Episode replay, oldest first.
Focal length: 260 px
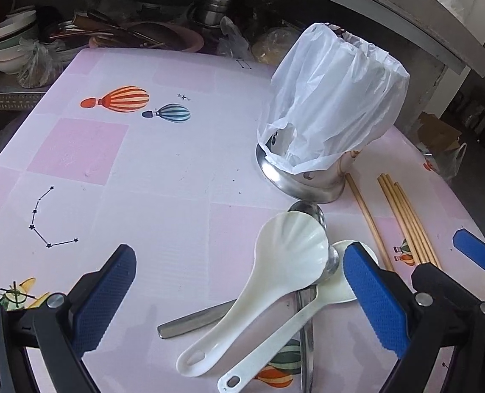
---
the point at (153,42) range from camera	475 mm
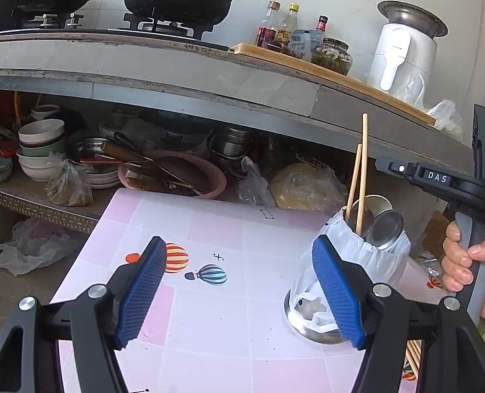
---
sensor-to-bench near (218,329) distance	300 mm
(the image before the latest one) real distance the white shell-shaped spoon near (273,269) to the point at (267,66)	426 mm
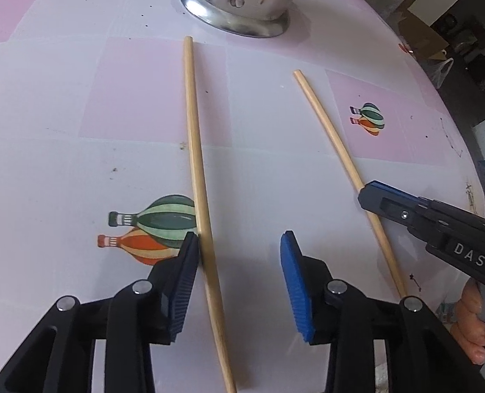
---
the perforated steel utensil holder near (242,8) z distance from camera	183 mm
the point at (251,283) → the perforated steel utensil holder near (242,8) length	216 mm
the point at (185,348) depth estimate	119 mm
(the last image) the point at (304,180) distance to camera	177 mm
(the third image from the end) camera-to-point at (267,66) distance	481 mm
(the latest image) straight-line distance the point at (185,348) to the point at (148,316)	64 mm
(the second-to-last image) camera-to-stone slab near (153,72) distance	338 mm
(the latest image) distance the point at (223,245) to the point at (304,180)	74 mm
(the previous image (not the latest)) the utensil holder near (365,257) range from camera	238 mm
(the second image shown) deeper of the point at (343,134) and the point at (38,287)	the point at (38,287)
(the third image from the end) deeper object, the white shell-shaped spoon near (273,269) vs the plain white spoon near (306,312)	the white shell-shaped spoon
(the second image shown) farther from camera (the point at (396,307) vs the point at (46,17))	the point at (46,17)
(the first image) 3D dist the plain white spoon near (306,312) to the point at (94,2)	889 mm
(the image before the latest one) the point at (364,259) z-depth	240 mm
